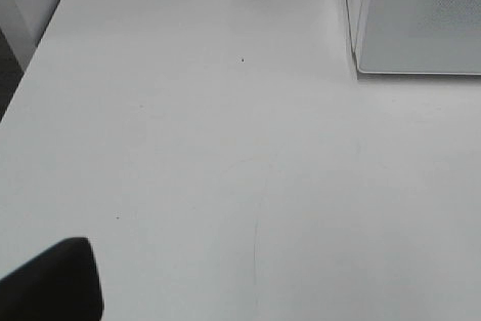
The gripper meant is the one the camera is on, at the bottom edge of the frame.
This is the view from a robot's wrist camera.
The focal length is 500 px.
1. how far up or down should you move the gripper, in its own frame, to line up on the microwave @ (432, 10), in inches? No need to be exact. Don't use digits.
up two inches
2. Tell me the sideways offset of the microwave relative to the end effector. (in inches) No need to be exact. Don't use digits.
right five inches
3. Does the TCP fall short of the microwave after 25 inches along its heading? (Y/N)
N
